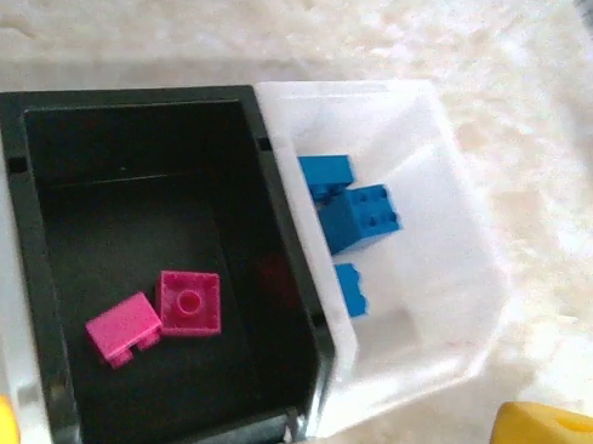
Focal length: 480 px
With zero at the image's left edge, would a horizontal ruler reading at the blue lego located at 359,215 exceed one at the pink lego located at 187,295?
yes
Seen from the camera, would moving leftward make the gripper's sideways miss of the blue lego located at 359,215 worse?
yes
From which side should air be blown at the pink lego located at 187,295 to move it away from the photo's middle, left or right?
right
